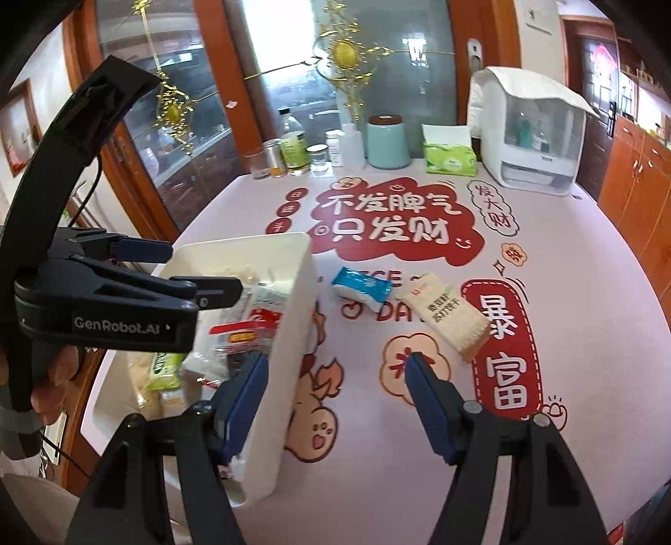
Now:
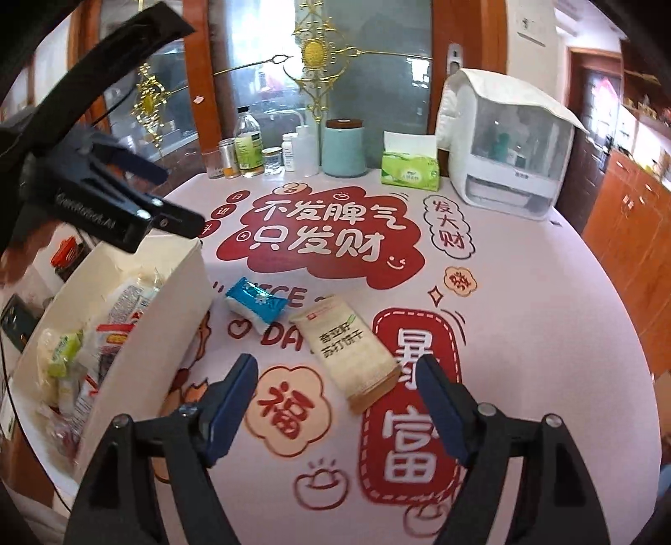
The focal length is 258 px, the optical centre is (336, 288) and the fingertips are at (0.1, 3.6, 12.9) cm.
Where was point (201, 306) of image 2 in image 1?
[313, 296]
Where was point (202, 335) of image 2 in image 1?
[318, 321]
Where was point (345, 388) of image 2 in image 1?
[456, 344]
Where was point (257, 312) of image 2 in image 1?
[370, 294]
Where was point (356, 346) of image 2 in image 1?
[457, 311]
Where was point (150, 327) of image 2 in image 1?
[291, 318]
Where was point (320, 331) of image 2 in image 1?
[426, 303]
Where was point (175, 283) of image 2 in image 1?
[303, 277]
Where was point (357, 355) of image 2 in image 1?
[460, 318]
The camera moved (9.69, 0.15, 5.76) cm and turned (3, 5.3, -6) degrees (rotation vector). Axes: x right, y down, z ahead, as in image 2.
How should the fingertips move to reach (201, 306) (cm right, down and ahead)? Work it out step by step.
Match in image 1: (313, 296)
Lens distortion: too large to triangulate
Depth ≈ 27.2 cm
Right of the camera ≈ -15.9 cm
Down from the camera ≈ 2.1 cm
Offset = (right, down, depth) - fingertips = (-15.9, 2.1, 27.2) - (0.1, 3.6, 12.9) = (-16.0, -1.5, 14.3) cm
Between the fingers? no
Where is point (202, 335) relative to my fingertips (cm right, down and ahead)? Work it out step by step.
Match in image 1: (318, 321)
Lens distortion: too large to triangulate
Depth ≈ 26.9 cm
Right of the camera ≈ -15.7 cm
Down from the camera ≈ 5.5 cm
Offset = (right, down, depth) - fingertips = (-15.7, 5.5, 26.9) - (0.1, 3.6, 12.9) = (-15.8, 1.9, 14.0) cm
Between the fingers? no
